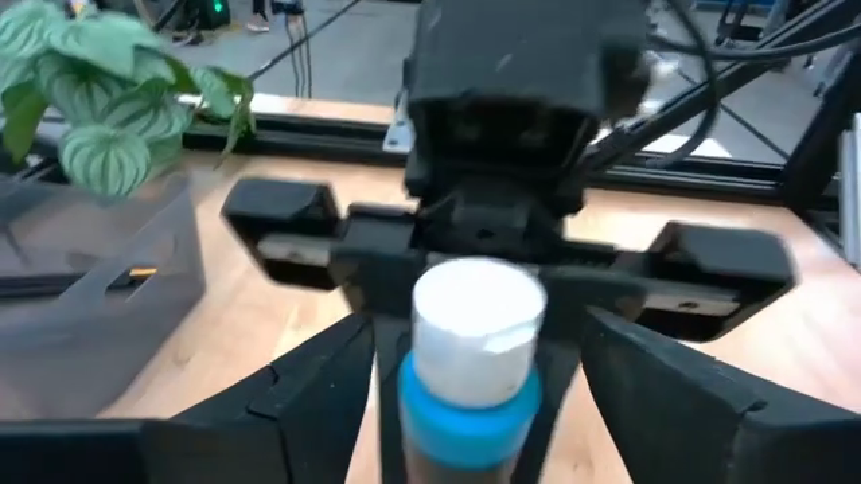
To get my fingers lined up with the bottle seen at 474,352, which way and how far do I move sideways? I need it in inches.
left by 0.1 inches
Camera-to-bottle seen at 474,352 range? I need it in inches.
3.2 inches
